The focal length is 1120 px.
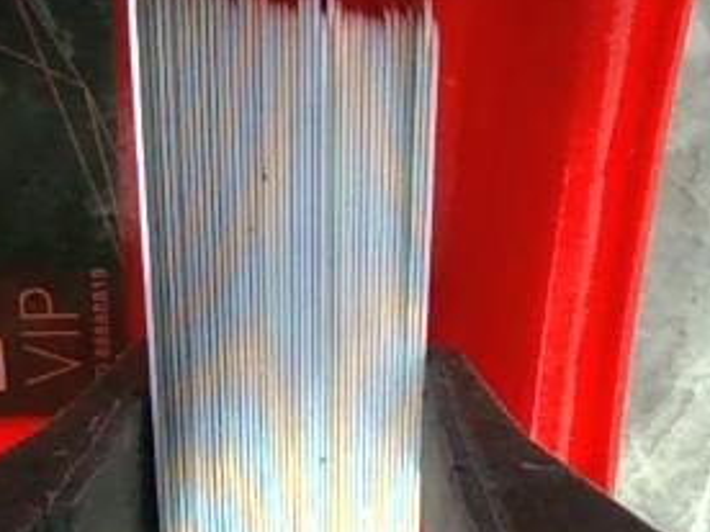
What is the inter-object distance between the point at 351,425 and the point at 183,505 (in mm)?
23

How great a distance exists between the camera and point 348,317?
5.27 inches

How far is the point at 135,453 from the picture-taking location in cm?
11.3

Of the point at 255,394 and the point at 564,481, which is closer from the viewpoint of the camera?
the point at 564,481

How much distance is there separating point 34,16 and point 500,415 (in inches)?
4.12

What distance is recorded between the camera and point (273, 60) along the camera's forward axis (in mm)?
123

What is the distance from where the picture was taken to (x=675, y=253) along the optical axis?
0.215 m

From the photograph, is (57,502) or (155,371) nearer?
(57,502)

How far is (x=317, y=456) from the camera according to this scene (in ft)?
0.458

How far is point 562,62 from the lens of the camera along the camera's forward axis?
0.133m

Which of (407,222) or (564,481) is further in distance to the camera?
(407,222)

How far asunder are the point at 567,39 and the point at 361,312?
0.040m

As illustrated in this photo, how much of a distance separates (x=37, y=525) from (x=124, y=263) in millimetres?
109

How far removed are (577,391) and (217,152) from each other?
55 millimetres

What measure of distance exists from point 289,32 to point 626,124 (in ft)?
0.135

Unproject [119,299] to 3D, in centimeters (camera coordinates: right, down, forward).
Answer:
(-4.1, 0.6, 19.5)

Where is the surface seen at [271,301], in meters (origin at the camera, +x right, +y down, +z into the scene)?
(-0.010, 0.004, 0.133)

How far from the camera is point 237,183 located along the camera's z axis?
0.421 ft

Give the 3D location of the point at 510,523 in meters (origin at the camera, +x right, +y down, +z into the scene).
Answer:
(0.012, 0.020, 0.086)

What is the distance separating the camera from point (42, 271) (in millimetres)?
191

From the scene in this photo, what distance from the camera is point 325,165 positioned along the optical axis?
127 mm
